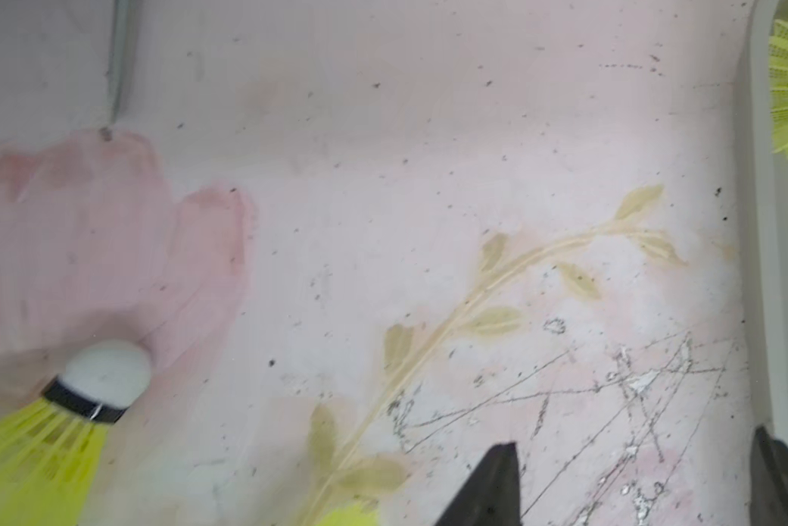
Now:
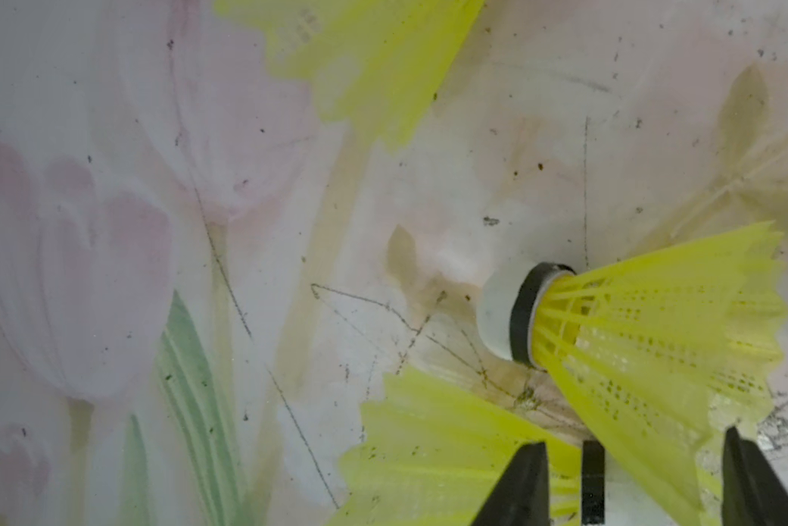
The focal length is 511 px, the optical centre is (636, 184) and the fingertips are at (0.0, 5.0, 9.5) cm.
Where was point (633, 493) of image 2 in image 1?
out of view
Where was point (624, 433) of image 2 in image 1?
out of view
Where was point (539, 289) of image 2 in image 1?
out of view
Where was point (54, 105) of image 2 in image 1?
out of view
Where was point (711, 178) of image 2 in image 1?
[316, 481]
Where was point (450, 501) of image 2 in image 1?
out of view
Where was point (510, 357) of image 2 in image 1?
out of view
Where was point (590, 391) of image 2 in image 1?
out of view
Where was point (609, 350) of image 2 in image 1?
out of view
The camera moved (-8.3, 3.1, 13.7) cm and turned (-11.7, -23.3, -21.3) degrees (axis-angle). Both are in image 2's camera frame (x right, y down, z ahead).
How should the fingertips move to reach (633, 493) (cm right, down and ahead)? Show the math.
In image 1: out of view, so can't triangulate
Depth ≈ 13.2 cm
Right of the camera ≈ -0.1 cm
Down from the camera ≈ 7.5 cm
Offset = (right, down, depth) - fingertips = (-0.1, 7.5, 13.2) - (0.0, 5.0, 9.5) = (-0.1, 2.5, 3.7) cm
If I closed now, would that point be between the fingertips? no
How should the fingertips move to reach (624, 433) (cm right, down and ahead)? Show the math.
In image 1: out of view, so can't triangulate
Depth ≈ 11.9 cm
Right of the camera ≈ -0.3 cm
Down from the camera ≈ 5.4 cm
Offset = (right, down, depth) - fingertips = (-0.3, 5.4, 11.9) - (0.0, 5.0, 9.5) = (-0.3, 0.4, 2.4) cm
If I closed now, would that point be between the fingertips? no
